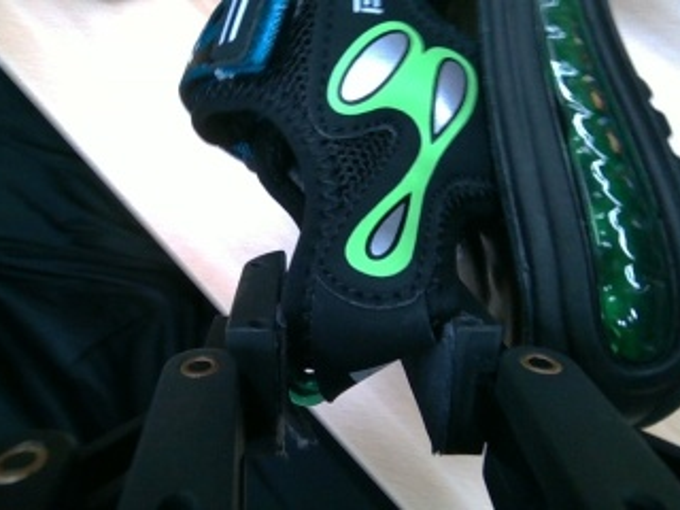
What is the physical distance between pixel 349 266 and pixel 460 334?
2.1 cm

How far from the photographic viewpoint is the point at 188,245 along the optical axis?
0.195 metres

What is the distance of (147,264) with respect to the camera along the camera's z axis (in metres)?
0.295

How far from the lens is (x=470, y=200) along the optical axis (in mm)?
82

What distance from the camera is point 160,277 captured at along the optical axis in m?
0.298

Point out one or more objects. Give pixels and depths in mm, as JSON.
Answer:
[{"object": "sole", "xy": [619, 213], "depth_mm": 81}]

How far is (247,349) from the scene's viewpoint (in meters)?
0.072

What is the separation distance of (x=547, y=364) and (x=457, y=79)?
0.161 ft

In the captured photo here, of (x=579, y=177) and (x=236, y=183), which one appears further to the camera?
(x=236, y=183)

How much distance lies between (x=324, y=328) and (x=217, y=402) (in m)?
0.024

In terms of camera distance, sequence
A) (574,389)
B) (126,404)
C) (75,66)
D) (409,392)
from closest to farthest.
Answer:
1. (574,389)
2. (409,392)
3. (75,66)
4. (126,404)

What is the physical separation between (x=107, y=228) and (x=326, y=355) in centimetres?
24.9

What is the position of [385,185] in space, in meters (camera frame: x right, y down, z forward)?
(0.008, -0.012, 0.080)

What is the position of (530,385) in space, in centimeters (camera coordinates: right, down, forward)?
(2.6, 1.8, 6.6)

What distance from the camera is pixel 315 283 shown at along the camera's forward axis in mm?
80

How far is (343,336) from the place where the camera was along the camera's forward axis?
7.9 cm

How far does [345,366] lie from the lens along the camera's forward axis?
0.081 meters

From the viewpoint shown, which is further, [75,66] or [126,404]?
[126,404]
